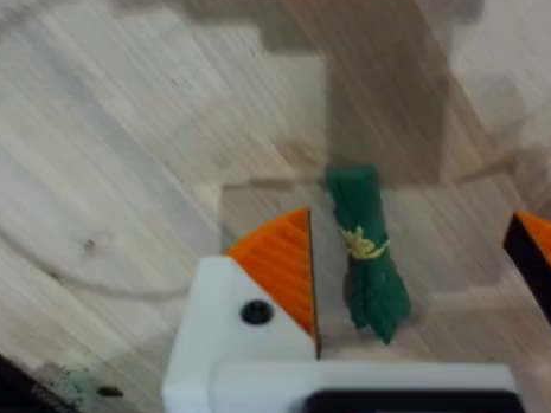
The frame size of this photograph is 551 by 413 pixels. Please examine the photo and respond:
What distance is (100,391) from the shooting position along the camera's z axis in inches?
10.65

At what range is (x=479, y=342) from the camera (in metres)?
0.26

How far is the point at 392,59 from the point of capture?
7.90 inches

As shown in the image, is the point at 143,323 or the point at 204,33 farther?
the point at 143,323

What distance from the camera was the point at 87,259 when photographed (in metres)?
0.24

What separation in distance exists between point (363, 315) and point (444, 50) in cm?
14.1

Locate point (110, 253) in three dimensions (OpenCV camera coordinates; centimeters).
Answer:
(-8.6, 2.5, 23.6)

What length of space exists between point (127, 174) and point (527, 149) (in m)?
0.21

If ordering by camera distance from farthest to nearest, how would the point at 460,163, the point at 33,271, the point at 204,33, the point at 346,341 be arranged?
the point at 346,341, the point at 33,271, the point at 460,163, the point at 204,33

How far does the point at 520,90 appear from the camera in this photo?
0.676 feet

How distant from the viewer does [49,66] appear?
0.20m

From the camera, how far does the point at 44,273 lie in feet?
0.79

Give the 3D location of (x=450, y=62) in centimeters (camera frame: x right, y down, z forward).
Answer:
(8.4, -6.9, 20.1)

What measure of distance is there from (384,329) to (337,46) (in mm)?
146

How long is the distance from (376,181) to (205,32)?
10.6 cm

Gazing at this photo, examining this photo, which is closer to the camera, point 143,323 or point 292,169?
point 292,169

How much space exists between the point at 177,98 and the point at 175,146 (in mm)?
23

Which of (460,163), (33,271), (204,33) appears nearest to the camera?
(204,33)

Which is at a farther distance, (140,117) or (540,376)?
(540,376)

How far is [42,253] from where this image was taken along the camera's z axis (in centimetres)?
23.5

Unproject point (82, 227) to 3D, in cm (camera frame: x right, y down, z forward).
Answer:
(-9.8, 1.1, 23.0)

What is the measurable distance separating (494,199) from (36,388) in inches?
11.14

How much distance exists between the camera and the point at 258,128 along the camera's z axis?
8.35 inches
